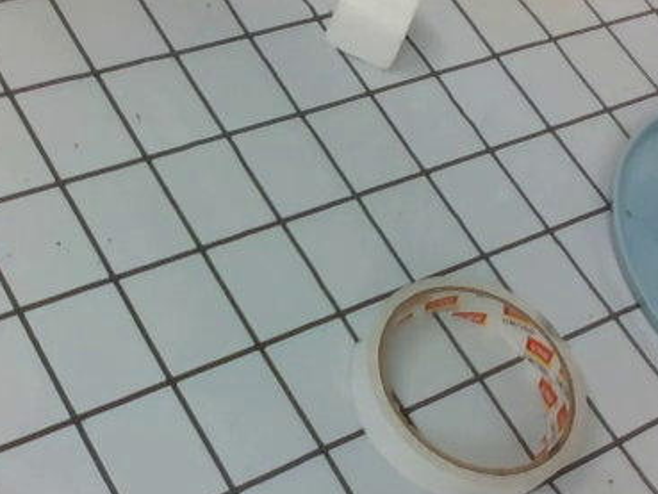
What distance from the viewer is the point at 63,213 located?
0.428 meters

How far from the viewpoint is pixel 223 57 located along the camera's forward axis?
502 mm

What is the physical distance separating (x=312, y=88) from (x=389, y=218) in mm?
75

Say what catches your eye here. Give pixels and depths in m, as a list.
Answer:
- tape (471, 389): 0.449 m

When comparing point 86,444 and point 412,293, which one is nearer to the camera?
point 86,444

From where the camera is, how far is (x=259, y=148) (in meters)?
0.480

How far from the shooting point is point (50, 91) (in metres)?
0.459

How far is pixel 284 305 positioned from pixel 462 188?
0.382ft

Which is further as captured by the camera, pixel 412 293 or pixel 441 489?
pixel 412 293

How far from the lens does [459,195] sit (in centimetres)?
50.6

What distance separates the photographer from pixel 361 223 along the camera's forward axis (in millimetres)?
477

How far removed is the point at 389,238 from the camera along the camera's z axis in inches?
18.83

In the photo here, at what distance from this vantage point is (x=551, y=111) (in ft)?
1.826

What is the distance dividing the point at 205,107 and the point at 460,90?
134 millimetres

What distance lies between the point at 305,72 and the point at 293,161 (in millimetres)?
54

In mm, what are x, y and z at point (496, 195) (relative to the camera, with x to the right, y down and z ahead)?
(77, -24, 513)

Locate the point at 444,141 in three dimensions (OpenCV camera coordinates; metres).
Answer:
(0.054, -0.049, 0.521)

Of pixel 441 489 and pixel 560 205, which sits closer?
pixel 441 489
